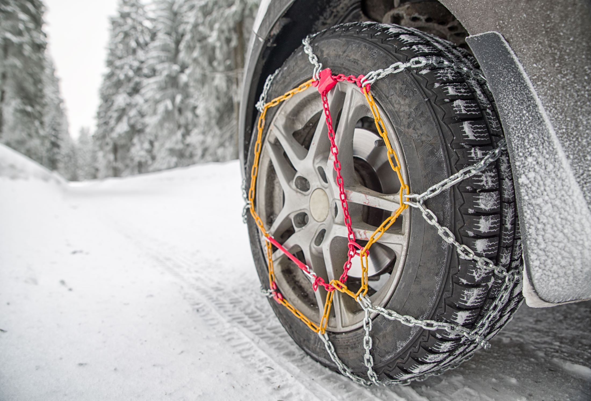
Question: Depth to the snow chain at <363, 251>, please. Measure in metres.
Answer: 0.785 metres

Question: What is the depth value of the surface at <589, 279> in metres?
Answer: 0.548 metres

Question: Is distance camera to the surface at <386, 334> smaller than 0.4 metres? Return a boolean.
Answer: false

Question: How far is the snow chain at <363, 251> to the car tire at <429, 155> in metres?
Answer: 0.224 metres

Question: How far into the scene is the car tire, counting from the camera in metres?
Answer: 0.685 metres

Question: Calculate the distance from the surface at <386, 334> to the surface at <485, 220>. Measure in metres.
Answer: 0.278 metres

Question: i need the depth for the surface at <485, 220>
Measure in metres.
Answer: 0.650 metres

